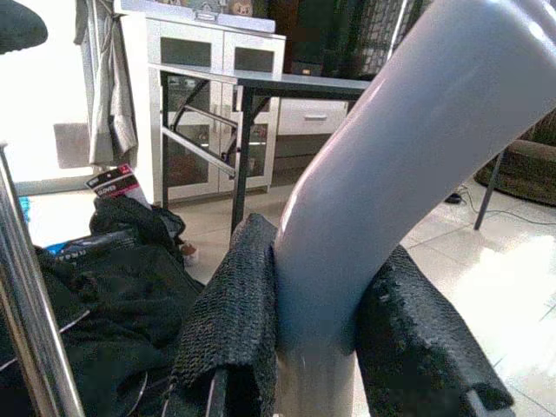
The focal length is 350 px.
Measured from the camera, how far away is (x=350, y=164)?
2.38 inches

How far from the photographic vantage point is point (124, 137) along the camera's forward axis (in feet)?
5.280

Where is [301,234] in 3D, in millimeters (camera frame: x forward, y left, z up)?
(67, -4, -5)

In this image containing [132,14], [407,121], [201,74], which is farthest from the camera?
[132,14]

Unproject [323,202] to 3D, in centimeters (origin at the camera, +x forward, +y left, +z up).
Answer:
(6.3, -0.8, 0.0)

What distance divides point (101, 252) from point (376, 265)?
96.3 cm

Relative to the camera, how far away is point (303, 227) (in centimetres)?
6.6

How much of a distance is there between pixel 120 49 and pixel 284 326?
70.49 inches

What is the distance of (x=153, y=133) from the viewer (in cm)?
147.8

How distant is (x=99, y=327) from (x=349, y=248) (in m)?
0.629

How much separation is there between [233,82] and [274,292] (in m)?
0.754

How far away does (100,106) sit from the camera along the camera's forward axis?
5.193ft

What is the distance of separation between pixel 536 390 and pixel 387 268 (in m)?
1.122

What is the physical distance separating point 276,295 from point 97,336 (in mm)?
605

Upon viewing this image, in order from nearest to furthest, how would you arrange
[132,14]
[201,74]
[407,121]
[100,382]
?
[407,121] < [100,382] < [201,74] < [132,14]

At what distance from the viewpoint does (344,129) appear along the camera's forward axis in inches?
2.78

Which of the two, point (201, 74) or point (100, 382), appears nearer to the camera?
point (100, 382)

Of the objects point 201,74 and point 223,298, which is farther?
point 201,74

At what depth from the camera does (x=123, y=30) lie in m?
1.511

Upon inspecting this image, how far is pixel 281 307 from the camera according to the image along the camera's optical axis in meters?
0.072

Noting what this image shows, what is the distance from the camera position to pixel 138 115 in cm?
154.3

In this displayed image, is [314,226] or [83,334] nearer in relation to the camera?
[314,226]

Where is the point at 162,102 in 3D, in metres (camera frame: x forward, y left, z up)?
(1.205, 0.402, 0.352)
